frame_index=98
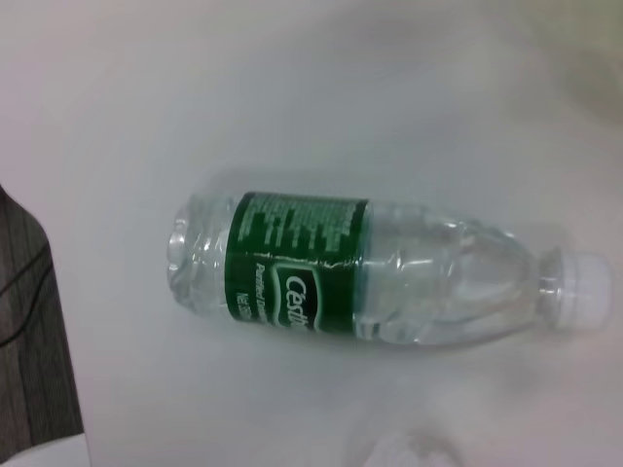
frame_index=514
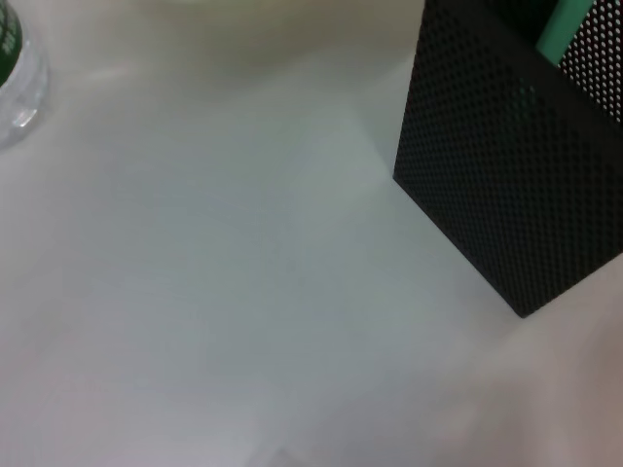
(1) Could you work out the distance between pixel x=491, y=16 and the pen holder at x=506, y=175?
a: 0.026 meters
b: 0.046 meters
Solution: b
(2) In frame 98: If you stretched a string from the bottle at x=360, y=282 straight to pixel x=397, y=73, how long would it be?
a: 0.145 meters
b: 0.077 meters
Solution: a
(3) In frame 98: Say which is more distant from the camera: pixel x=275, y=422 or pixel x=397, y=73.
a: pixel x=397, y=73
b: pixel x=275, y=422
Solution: a
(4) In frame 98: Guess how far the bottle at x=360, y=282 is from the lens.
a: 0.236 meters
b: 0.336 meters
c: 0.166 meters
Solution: a
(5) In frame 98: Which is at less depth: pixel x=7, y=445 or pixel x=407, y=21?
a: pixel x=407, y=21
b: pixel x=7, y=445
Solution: a
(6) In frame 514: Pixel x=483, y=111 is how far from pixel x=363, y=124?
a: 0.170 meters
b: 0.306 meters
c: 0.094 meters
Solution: c
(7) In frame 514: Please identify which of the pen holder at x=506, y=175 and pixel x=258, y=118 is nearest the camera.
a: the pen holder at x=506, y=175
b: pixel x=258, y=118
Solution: a
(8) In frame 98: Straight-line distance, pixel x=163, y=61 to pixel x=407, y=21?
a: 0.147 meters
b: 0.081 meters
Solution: a
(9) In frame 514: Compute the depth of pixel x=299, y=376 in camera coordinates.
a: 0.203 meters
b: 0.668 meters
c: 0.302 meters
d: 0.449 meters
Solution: a
